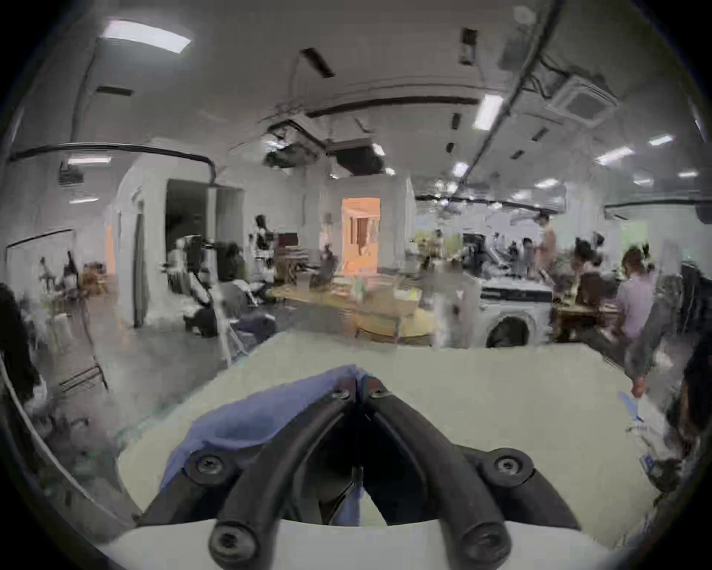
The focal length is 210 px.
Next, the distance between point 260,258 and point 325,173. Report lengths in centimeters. 362 centimeters
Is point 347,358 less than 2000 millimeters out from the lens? yes
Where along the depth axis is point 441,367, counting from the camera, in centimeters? 84 centimeters
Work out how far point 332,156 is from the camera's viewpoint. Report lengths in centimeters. 461 centimeters
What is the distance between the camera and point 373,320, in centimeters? 174 centimeters
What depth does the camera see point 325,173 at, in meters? 5.54 meters
